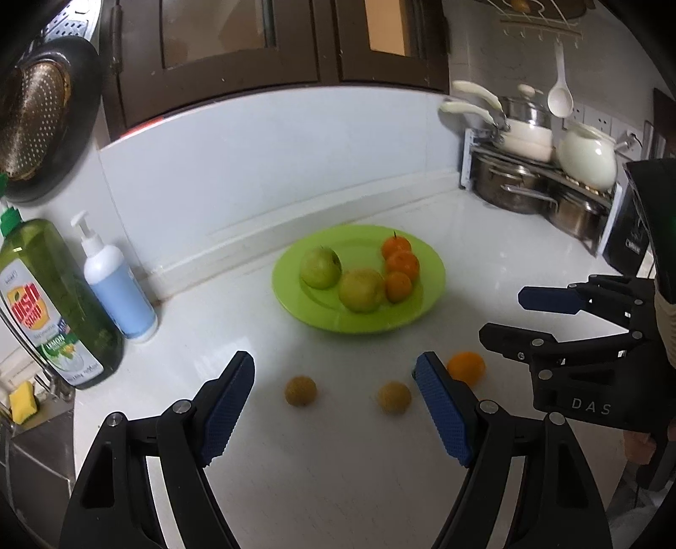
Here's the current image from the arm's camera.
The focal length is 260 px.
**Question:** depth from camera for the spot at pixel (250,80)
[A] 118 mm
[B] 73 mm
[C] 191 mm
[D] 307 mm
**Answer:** [D] 307 mm

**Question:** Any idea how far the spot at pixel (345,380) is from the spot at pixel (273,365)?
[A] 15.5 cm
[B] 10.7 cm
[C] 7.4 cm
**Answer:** [C] 7.4 cm

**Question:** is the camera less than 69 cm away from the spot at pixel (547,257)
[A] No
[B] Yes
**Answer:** [B] Yes

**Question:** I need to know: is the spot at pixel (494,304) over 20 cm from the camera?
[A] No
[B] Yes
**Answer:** [B] Yes

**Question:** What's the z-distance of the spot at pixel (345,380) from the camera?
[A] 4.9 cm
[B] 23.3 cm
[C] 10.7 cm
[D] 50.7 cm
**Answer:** [B] 23.3 cm

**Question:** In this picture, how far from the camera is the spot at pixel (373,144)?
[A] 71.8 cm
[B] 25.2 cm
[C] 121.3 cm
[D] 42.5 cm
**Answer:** [D] 42.5 cm

